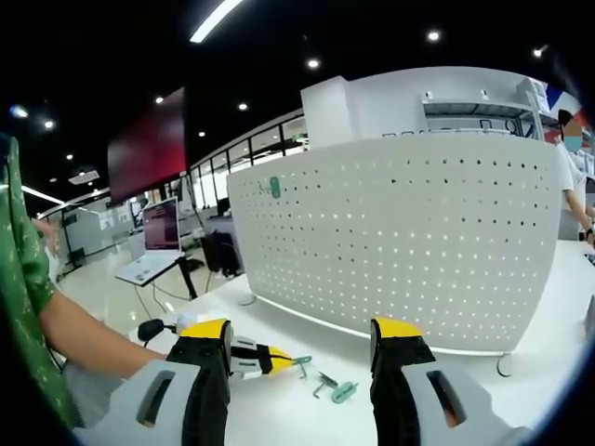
Let me know the depth of the spot at pixel 216,178. (Unit: feet)

18.6 feet

In terms of distance from the camera, does the spot at pixel 327,99 exceed the spot at pixel 311,174?

yes

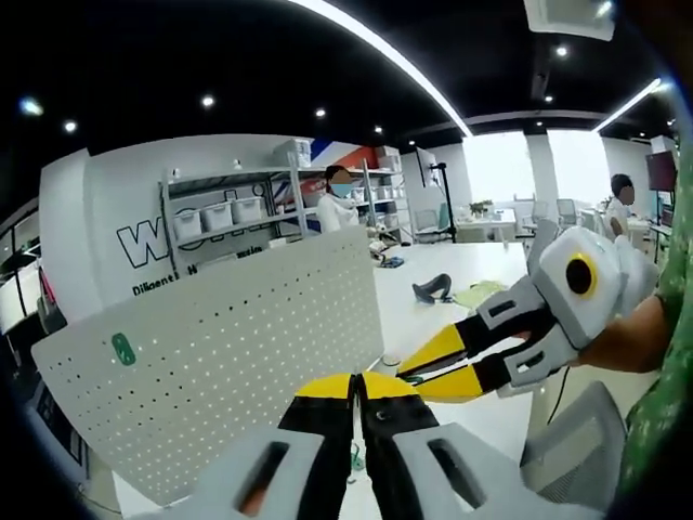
Let me know the depth of the spot at pixel 487,420. (Unit: feet)

1.0 feet

In terms of distance from the camera, does the spot at pixel 400,101 exceed the spot at pixel 388,202?

no

